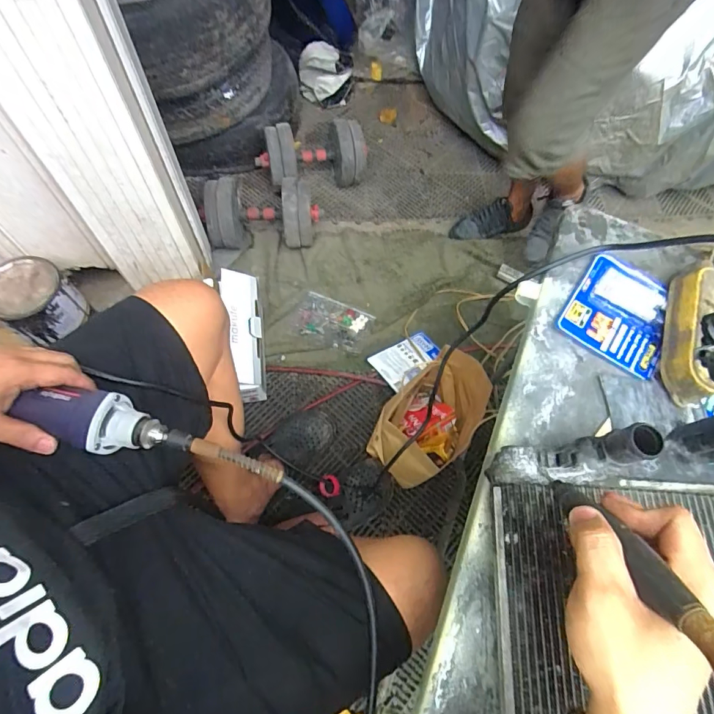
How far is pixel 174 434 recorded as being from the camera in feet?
1.43

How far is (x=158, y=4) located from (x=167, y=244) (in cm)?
51.0

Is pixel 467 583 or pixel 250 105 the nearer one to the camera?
pixel 467 583

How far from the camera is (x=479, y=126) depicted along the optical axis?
1.33 m

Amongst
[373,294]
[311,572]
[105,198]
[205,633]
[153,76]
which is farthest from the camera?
[373,294]

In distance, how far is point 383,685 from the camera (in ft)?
1.37

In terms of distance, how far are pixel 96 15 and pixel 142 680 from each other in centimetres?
79.4

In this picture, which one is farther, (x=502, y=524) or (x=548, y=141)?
(x=548, y=141)

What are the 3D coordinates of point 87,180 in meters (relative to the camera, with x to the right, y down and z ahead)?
(-0.480, -0.315, 0.775)

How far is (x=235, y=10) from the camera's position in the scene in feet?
3.21

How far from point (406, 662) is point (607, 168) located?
144.5 centimetres

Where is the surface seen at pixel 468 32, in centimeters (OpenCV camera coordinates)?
(31.8, -92.3, 120.5)

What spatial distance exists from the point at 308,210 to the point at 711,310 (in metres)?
0.96

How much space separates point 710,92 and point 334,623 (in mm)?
1460

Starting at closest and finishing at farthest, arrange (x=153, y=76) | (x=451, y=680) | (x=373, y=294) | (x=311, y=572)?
1. (x=451, y=680)
2. (x=311, y=572)
3. (x=153, y=76)
4. (x=373, y=294)

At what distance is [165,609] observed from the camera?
1.313 ft

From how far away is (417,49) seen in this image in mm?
1543

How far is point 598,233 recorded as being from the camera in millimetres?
556

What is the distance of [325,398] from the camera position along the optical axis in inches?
42.56

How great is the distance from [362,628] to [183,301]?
0.45m

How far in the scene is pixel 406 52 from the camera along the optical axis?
1.66 m

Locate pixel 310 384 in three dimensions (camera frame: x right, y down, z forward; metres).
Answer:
(-0.118, 0.069, 1.098)

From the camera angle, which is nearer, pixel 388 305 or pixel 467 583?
pixel 467 583
